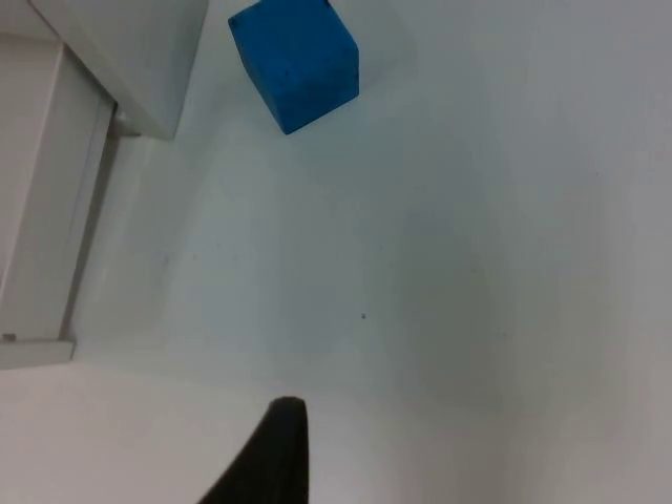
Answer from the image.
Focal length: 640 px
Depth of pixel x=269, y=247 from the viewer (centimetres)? approximately 35.1 cm
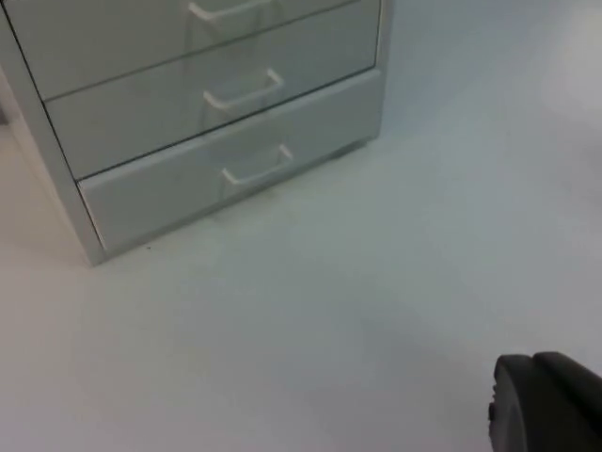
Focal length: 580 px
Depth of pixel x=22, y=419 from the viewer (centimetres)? approximately 43.3 cm
